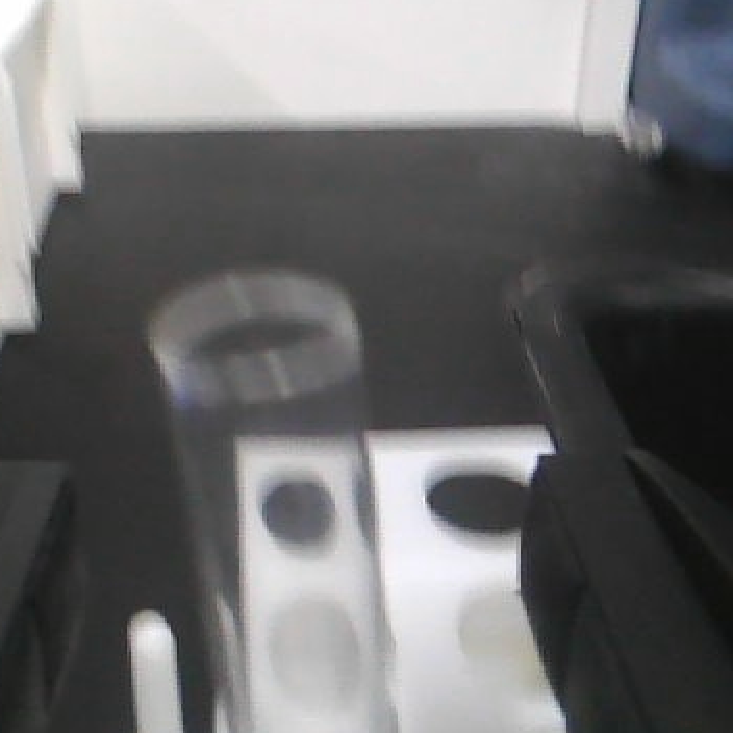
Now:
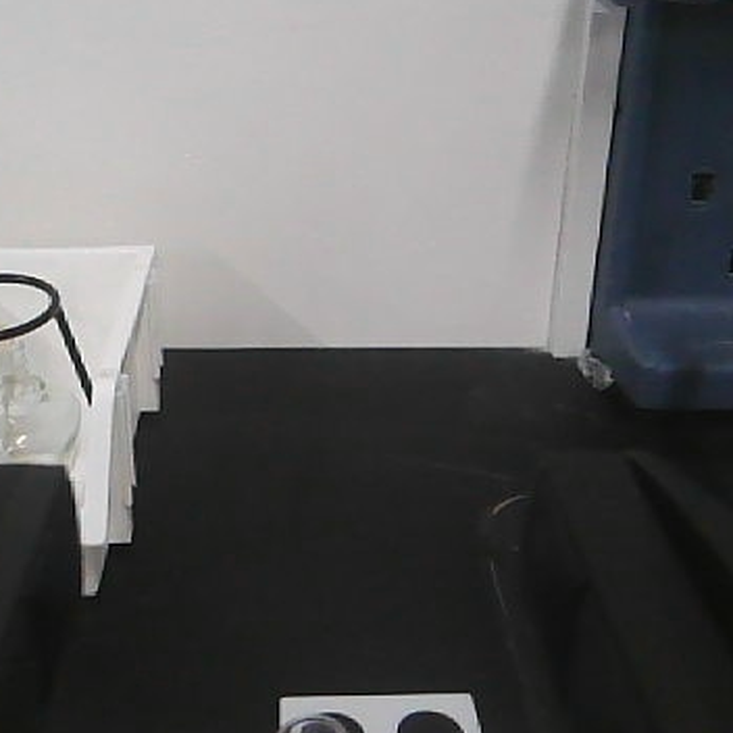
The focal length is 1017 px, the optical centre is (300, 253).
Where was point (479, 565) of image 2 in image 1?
[508, 342]
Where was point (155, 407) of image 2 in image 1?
[74, 185]
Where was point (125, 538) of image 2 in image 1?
[28, 320]
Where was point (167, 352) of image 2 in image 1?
[89, 133]
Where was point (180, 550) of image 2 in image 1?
[100, 335]
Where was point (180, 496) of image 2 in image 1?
[103, 276]
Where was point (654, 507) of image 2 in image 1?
on the gripper
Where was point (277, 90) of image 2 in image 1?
out of view
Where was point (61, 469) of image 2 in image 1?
on the gripper
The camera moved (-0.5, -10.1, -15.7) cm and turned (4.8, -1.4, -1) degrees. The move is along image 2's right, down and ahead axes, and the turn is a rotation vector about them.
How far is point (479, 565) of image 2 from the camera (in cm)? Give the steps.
Match in image 1: (508, 342)
Lens distortion: small
Without the rotation = (508, 342) rotated by (-4.8, 1.4, 1) degrees = (534, 433)
Disparity in y = 433 − 565 = -132 px
Pixels from centre = 433 − 253 = 180 px
Depth = (focal length × move down − pixels from centre × move ahead) / disparity = (1017 × (-10.1) − 180 × (-15.7)) / (-132) = (-10271.7 − (-2826)) / (-132) = -7445.7 / (-132) = 56.4 cm
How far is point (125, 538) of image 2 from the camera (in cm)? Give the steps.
Match in image 1: (28, 320)
Lens distortion: small
Without the rotation = (28, 320) rotated by (-4.8, 1.4, 1) degrees = (50, 401)
Disparity in y = 401 − 538 = -137 px
Pixels from centre = 401 − 253 = 148 px
Depth = (focal length × move down − pixels from centre × move ahead) / disparity = (1017 × (-10.1) − 148 × (-15.7)) / (-137) = (-10271.7 − (-2323.6)) / (-137) = -7948.1 / (-137) = 58.0 cm
